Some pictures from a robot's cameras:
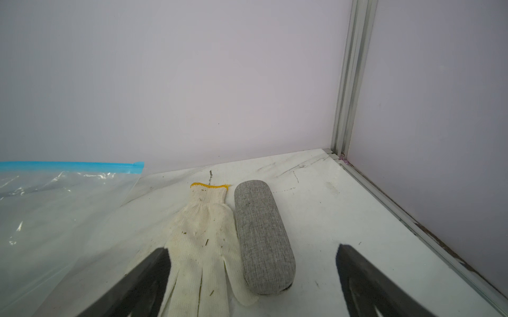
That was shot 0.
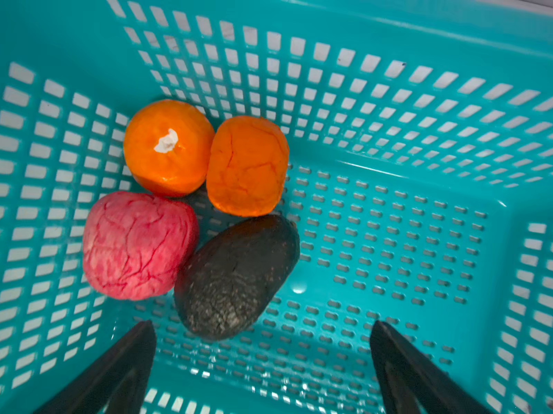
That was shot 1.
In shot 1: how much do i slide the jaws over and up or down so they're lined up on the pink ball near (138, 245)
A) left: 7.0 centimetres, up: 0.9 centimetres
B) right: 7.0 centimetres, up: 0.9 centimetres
A)
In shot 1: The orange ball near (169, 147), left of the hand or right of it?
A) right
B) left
B)
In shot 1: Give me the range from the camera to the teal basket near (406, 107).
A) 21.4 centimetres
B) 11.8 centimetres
B)
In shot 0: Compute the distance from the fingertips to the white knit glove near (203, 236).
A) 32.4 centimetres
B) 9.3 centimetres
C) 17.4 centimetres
C)
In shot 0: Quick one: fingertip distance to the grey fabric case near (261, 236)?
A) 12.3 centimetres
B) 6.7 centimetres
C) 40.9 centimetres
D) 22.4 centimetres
A)
